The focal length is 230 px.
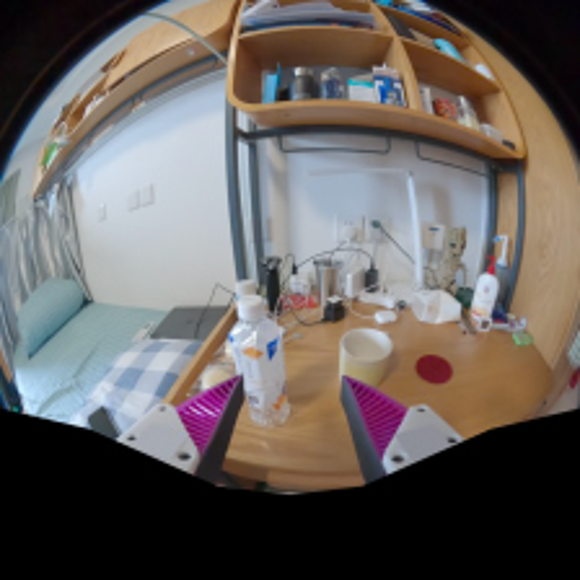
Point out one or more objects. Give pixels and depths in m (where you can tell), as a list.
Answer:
- shelves (324, 104): 0.332 m
- wooden bench (306, 436): 0.278 m
- white cup (366, 350): 0.396 m
- clear water bottle (262, 361)

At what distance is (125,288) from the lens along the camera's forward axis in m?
0.934

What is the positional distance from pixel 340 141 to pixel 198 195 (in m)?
0.513

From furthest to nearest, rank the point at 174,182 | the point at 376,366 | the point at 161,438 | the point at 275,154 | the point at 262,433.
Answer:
1. the point at 174,182
2. the point at 275,154
3. the point at 376,366
4. the point at 262,433
5. the point at 161,438

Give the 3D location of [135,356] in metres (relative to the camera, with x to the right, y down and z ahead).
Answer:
(-0.427, 0.185, 0.492)

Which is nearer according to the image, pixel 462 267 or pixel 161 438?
pixel 161 438

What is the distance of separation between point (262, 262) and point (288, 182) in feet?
0.922

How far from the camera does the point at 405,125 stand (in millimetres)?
378

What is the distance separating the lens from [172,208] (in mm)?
739

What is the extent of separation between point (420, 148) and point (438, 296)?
0.464 m

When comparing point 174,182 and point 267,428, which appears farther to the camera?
point 174,182

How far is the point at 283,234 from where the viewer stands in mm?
711

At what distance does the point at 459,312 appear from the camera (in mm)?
475

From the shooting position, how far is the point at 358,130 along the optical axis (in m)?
0.438

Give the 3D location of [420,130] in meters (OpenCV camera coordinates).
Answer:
(0.324, -0.396, 0.384)

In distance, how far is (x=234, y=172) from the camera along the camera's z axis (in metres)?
0.459

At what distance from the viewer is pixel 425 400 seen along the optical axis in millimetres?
303

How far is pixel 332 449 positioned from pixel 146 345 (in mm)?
569
